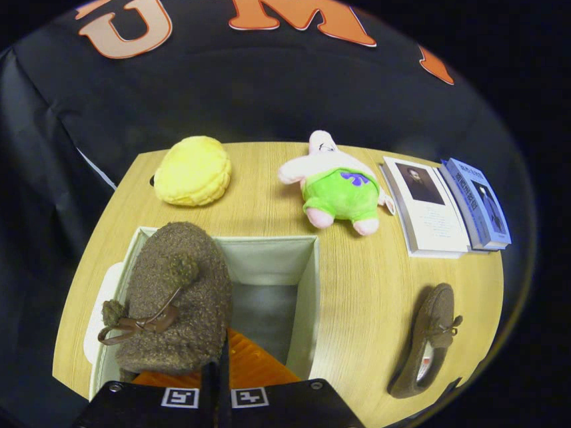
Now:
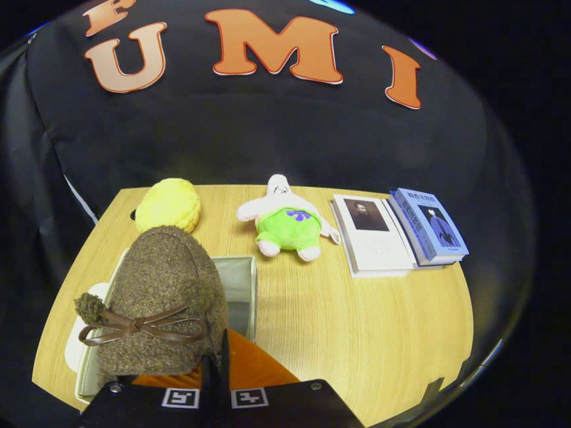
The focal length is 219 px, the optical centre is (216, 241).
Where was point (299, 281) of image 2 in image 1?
[352, 259]
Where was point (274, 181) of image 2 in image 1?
[317, 137]
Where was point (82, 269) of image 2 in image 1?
[99, 248]
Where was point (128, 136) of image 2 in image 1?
[140, 97]
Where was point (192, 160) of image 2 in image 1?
[216, 118]
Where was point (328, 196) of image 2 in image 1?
[377, 158]
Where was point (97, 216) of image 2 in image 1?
[115, 184]
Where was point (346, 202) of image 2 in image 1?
[398, 166]
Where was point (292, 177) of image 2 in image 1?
[334, 135]
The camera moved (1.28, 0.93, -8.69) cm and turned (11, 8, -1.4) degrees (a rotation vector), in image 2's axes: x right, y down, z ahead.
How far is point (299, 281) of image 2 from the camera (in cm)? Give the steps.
Match in image 1: (352, 259)
Lens distortion: too large to triangulate
Depth by eye ≈ 41.9 cm
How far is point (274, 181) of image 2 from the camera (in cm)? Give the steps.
Match in image 1: (317, 137)
Lens distortion: too large to triangulate
Depth by eye ≈ 54.2 cm
